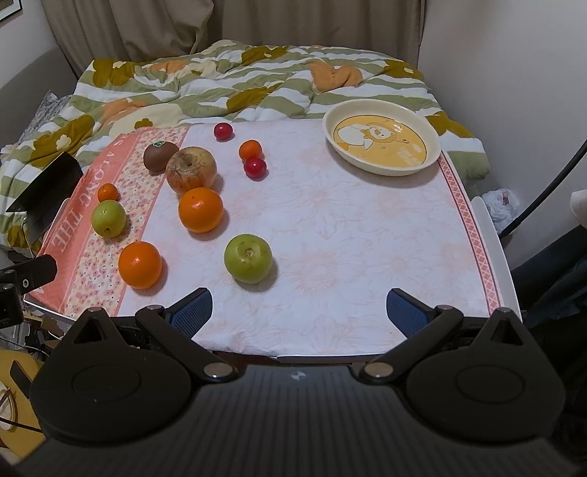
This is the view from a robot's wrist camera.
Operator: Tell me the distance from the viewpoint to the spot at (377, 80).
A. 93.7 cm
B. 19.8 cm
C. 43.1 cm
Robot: A.
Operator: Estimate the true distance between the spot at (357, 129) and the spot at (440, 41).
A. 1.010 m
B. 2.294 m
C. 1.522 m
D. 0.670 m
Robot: A.
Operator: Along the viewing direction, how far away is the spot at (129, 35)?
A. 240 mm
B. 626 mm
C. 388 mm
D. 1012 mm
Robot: D.
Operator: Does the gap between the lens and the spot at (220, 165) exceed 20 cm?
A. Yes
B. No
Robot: A.
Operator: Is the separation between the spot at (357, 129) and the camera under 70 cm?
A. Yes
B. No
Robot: A.
